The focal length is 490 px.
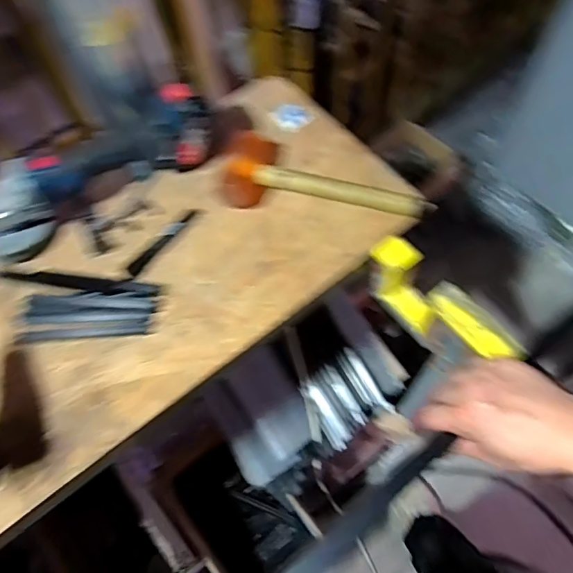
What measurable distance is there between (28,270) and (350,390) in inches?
25.47

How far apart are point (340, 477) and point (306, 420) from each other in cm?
35.3

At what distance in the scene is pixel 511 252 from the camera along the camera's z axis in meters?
1.680

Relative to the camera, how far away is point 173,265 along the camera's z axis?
0.685 meters

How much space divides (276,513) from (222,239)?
0.775m

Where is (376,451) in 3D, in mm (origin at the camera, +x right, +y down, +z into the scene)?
(233, 429, 1263)

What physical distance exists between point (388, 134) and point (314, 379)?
3.558 ft

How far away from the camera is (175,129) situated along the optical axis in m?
0.696

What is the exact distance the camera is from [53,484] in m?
0.573

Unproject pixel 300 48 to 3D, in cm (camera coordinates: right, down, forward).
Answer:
(3.3, -56.0, 114.3)

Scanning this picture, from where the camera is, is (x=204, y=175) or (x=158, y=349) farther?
(x=204, y=175)

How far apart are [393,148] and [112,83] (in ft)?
4.168

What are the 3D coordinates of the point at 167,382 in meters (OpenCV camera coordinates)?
(-0.150, 0.121, 0.614)

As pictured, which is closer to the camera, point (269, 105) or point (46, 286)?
point (46, 286)

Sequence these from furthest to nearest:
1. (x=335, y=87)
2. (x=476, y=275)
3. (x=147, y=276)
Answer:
1. (x=476, y=275)
2. (x=335, y=87)
3. (x=147, y=276)

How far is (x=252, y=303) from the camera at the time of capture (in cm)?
66.0

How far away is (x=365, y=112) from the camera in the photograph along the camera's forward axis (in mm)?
1580

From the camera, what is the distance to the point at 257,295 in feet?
2.180

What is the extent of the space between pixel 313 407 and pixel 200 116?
0.602 m

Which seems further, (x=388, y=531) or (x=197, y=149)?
(x=388, y=531)

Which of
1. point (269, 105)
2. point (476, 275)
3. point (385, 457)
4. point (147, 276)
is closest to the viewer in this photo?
point (147, 276)

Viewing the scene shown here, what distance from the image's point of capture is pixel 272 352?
0.994 meters

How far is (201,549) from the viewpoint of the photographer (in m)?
1.038
